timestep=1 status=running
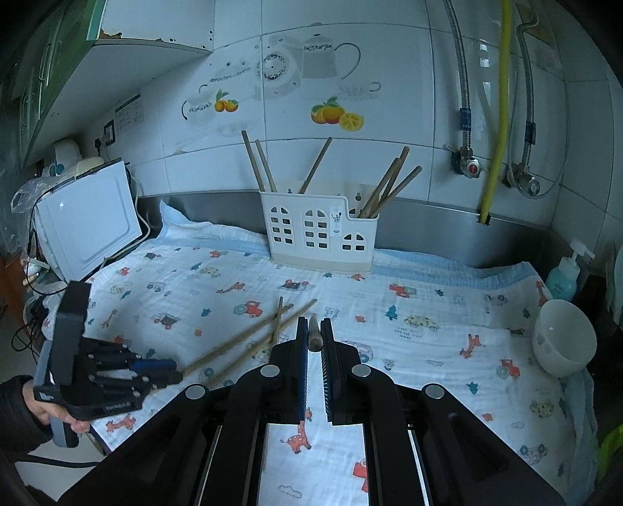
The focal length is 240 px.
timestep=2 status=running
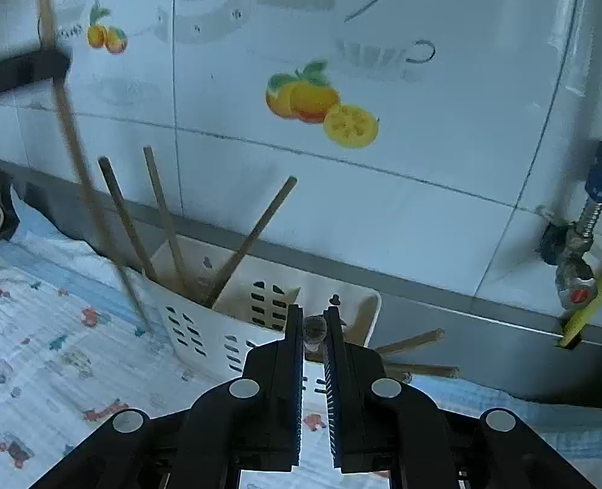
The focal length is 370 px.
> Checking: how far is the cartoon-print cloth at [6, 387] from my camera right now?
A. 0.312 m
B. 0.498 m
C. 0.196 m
A.
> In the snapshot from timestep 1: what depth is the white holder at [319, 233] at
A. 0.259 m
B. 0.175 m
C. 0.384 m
C.
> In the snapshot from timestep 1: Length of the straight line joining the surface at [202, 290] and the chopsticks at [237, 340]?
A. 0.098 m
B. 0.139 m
B.
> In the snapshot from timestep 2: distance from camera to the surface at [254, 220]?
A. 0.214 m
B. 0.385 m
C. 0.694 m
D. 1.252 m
B.
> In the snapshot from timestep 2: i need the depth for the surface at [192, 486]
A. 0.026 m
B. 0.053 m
B.
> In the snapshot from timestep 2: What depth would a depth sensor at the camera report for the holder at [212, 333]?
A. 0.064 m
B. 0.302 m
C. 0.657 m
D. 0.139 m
B.
